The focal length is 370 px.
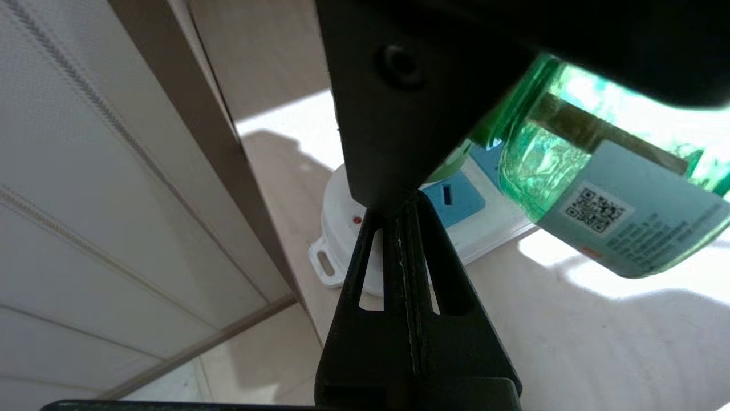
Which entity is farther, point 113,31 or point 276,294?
point 276,294

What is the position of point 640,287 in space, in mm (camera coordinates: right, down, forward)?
(109, 30, 149)

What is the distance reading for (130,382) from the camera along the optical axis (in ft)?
2.526

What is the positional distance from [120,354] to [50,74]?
555 millimetres

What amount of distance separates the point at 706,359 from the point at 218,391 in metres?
0.864

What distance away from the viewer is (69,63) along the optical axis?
30.0 centimetres

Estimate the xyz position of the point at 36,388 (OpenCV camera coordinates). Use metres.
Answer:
(-0.539, 0.288, 0.614)

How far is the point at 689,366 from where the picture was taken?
0.439 feet

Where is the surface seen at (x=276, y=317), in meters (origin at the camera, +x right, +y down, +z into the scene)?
(-0.211, 0.249, 0.889)

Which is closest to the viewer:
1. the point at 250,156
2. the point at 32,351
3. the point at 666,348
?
the point at 666,348

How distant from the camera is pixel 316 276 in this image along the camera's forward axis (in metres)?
0.169

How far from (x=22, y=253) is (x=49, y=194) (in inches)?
3.67

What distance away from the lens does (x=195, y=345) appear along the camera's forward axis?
798 mm

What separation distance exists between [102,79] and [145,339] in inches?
20.58

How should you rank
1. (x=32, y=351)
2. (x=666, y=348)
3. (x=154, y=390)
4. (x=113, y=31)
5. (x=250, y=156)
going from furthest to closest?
(x=154, y=390), (x=32, y=351), (x=113, y=31), (x=250, y=156), (x=666, y=348)

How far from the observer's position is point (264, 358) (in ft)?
2.746

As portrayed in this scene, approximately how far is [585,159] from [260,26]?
0.251 m

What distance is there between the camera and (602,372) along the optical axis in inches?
5.27

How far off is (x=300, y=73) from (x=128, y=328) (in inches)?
23.26

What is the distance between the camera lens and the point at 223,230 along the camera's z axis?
557 millimetres

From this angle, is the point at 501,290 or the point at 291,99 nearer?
the point at 501,290

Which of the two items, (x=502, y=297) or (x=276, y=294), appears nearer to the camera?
(x=502, y=297)

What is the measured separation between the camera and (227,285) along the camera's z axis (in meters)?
0.677
